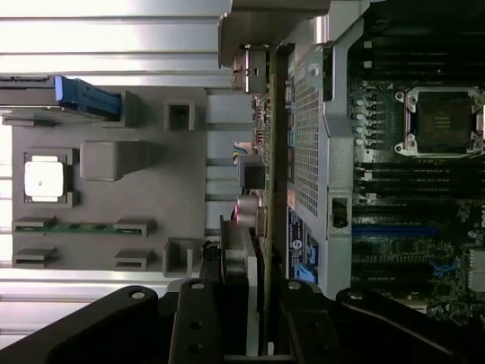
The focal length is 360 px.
Operator: Find the true width of the CPU socket at x=443, y=117. Report lengths in meters.
Robot: around 0.08m
Operator: How much distance separates the camera from the CPU socket at x=443, y=117? Report lengths in meters.
Robot: around 0.37m
